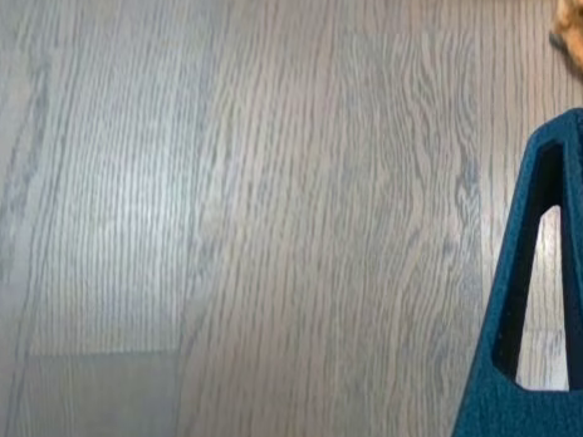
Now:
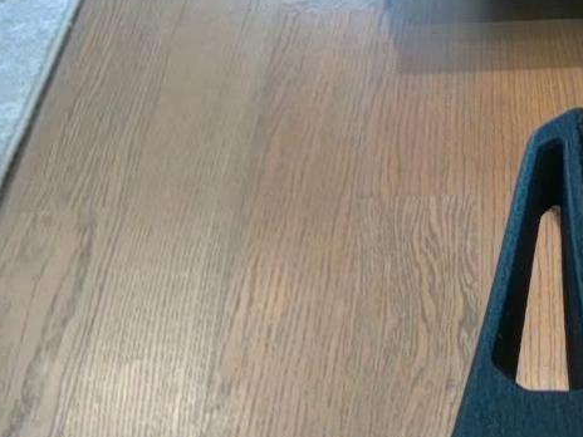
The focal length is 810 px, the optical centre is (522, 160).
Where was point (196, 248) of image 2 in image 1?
[164, 94]
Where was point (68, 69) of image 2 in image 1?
out of view
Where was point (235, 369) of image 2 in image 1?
[216, 231]
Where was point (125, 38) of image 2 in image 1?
out of view
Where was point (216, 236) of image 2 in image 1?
[185, 81]
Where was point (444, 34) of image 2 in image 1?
out of view
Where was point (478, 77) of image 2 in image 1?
out of view
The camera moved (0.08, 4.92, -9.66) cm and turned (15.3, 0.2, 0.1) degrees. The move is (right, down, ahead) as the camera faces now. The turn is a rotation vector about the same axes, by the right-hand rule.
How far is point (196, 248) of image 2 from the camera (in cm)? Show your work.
Same point in image 1: (164, 94)
Lens distortion: small
Corrected for the turn = (164, 94) rotated by (-15.3, -0.2, -0.1) degrees = (156, 313)
Parallax in y = 313 - 248 = 65 px
Pixels from centre = 313 - 160 = 153 px
Depth = (focal length * move down - pixels from centre * move ahead) / parallax = (810 * 4.92 - 153 * (-9.66)) / 65 = (3985.2 - (-1477.98)) / 65 = 5463.18 / 65 = 84.0 cm
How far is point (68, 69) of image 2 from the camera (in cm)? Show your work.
Same point in image 1: out of view, so can't triangulate
Depth ≈ 100.8 cm
